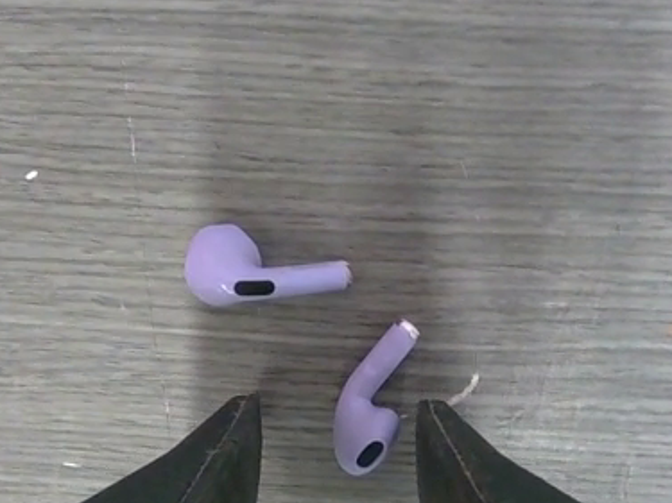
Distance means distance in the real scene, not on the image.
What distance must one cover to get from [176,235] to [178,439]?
0.045 m

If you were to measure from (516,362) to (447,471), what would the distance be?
0.054m

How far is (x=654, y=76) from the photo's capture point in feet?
0.466

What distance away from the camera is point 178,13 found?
14.6 cm

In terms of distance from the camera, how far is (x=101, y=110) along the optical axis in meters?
0.149

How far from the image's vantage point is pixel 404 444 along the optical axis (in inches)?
5.94

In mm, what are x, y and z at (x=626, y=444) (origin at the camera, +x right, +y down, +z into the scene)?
(63, 42, 148)

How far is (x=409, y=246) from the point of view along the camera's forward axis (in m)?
0.147

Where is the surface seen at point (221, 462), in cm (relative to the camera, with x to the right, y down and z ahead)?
(-1.7, 3.2, 10.3)

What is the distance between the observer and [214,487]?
95 millimetres

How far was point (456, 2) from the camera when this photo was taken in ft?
0.469

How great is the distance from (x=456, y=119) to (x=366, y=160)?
0.020 m

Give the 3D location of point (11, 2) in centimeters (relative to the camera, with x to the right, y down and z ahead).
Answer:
(-6.5, -5.0, 14.8)

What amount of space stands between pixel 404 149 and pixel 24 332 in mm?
91

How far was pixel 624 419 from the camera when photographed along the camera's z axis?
147 millimetres

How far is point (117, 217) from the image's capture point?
0.150m

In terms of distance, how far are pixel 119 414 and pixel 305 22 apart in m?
0.092

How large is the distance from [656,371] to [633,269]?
2.3 cm
